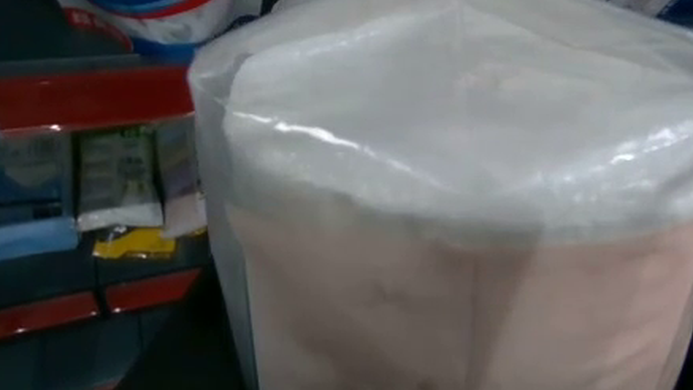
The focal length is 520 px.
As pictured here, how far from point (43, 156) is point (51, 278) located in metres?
0.153

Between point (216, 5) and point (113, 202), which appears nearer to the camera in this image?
point (216, 5)

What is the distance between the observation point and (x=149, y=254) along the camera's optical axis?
0.723 m

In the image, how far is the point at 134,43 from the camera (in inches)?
14.31

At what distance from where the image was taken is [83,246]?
710 millimetres

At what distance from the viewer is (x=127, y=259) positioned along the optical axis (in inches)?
28.35

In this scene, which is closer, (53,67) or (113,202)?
(53,67)

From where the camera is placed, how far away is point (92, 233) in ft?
2.332

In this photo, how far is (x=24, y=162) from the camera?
27.49 inches

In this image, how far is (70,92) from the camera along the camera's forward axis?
0.364 m

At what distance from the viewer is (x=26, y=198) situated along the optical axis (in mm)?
685

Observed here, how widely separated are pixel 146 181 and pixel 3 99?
0.369 metres

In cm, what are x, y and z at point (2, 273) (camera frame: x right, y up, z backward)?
(-41.2, -9.4, -68.9)

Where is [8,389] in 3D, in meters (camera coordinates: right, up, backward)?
(-0.582, -0.337, -0.995)

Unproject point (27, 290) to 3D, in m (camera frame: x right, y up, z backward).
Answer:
(-0.383, -0.116, -0.688)

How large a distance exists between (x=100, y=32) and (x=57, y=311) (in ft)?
1.510

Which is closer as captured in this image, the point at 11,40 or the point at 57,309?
the point at 11,40

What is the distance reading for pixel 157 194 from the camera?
0.726 meters

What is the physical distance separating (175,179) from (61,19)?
0.360m

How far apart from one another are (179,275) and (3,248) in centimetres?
20.0
